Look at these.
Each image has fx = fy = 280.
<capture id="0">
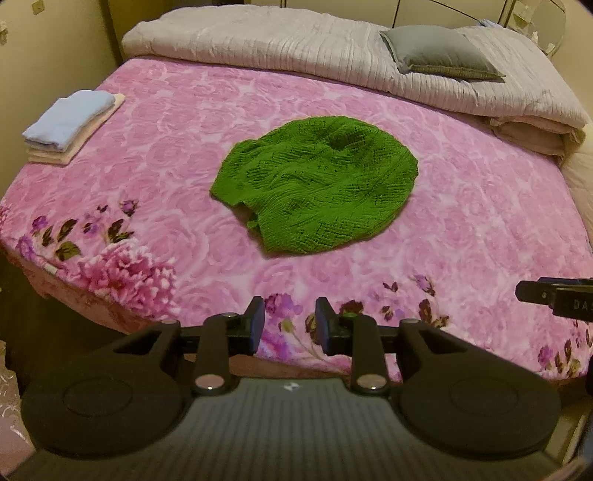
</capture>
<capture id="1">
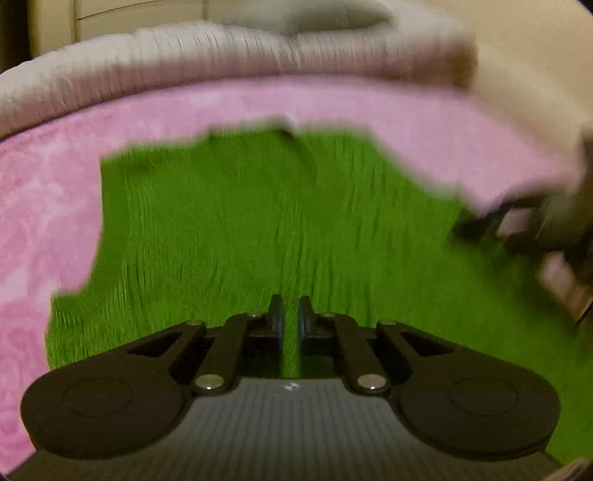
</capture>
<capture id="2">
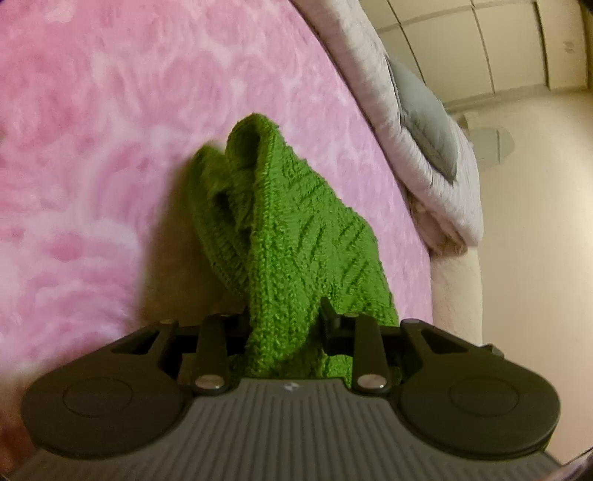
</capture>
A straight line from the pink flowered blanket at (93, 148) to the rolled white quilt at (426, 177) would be 96.2 centimeters long.
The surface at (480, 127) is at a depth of 174.3 centimeters.
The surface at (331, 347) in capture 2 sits 9.9 centimeters from the camera.
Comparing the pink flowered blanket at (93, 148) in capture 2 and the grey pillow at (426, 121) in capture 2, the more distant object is the grey pillow.
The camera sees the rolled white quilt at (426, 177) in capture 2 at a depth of 87.2 centimeters.
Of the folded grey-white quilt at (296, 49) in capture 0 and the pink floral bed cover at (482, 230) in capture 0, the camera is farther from the folded grey-white quilt.
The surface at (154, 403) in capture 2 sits 4.8 centimeters from the camera.
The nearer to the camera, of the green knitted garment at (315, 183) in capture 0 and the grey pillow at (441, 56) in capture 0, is the green knitted garment.
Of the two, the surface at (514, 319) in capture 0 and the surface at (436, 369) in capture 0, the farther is the surface at (514, 319) in capture 0.
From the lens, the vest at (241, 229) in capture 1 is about 20.5 centimeters away.
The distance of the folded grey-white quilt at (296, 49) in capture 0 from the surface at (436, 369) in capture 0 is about 97.7 centimeters.
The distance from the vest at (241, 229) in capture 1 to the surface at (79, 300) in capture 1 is 13.0 centimeters.
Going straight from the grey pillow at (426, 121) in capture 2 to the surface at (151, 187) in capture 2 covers 88.8 centimeters.
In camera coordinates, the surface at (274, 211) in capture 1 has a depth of 22.4 centimeters.
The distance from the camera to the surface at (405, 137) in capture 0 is 71.3 centimeters.
